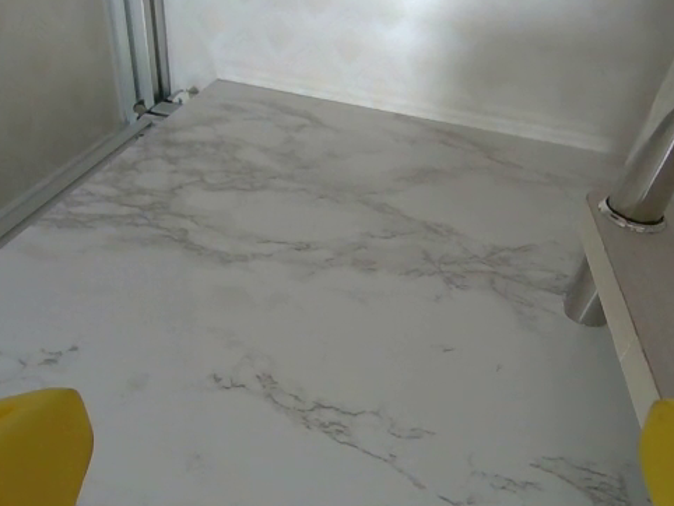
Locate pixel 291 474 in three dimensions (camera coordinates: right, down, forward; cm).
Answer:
(-1.7, 8.4, 20.9)

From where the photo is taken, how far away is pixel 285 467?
211 millimetres

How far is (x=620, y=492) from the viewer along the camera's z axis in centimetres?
21.2

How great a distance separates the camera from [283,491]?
0.665ft

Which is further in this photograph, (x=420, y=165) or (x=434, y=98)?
(x=434, y=98)

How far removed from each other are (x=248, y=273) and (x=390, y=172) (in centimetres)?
15.3

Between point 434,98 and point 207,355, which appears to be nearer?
point 207,355

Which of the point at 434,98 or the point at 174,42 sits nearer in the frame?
the point at 434,98

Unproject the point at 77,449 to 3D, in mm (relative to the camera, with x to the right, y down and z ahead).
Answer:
(-44, 33, 94)

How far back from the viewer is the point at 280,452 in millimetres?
216

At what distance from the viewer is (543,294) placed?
306mm

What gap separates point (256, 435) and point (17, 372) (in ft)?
0.349

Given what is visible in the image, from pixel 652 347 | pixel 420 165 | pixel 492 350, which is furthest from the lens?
pixel 420 165

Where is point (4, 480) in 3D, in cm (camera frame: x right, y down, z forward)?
(-4.6, 3.1, 7.7)

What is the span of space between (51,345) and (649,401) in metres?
0.242

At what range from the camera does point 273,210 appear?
351 mm

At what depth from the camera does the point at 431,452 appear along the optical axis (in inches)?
8.69

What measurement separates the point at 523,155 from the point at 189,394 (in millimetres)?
336

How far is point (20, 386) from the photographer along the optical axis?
231 millimetres

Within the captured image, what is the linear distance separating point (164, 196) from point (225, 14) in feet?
0.713

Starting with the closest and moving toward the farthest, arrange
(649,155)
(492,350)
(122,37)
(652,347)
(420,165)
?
(652,347) < (649,155) < (492,350) < (420,165) < (122,37)

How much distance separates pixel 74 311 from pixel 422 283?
0.179 m

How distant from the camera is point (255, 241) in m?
0.324
